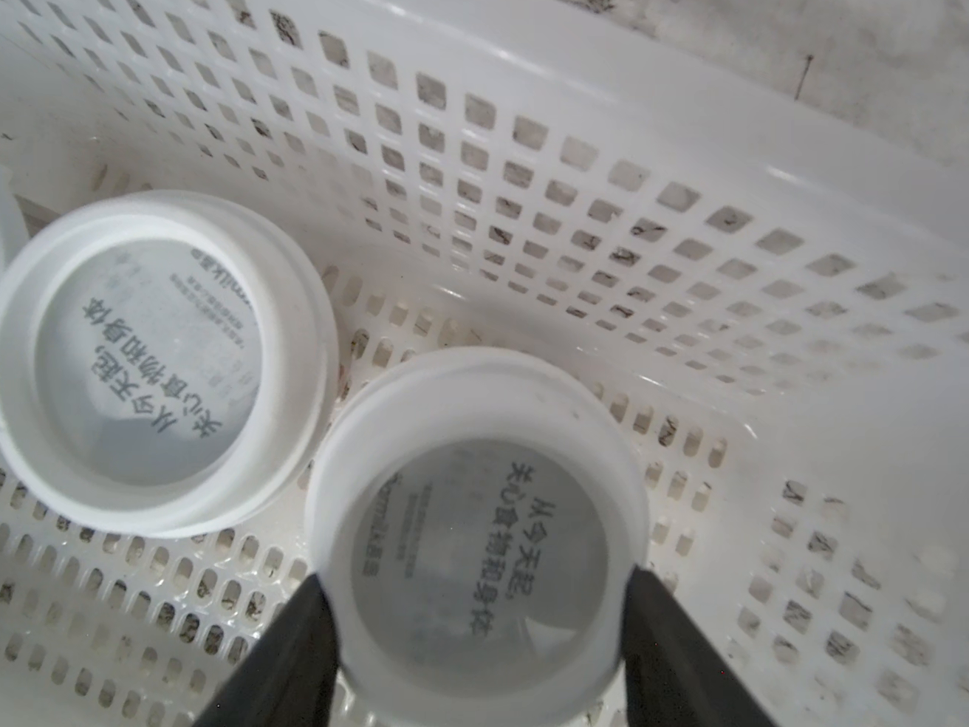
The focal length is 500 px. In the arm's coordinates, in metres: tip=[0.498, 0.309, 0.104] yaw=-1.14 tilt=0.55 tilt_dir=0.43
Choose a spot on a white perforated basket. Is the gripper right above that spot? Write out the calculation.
White perforated basket: at (879, 368)
Where the gripper would land: (469, 606)
Offset right in the image ~ 0.101 m
Offset up in the image ~ 0.044 m
Image right, in the arm's axes = (cos(yaw), sin(yaw)) = (cos(-1.14), sin(-1.14)) = (0.418, -0.909)
Image up, in the arm's axes = (-sin(yaw), cos(yaw)) = (0.909, 0.418)
Move = offset right * image right + offset up * image up = 0.101 * (0.418, -0.909) + 0.044 * (0.909, 0.418) = (0.082, -0.073) m
New position = tip + move = (0.498, 0.309) + (0.082, -0.073) = (0.580, 0.236) m
Distance to move = sqrt(0.082**2 + (-0.073)**2) = 0.110 m
Lined up (within 0.02 m)? 0.110 >= 0.02, so no
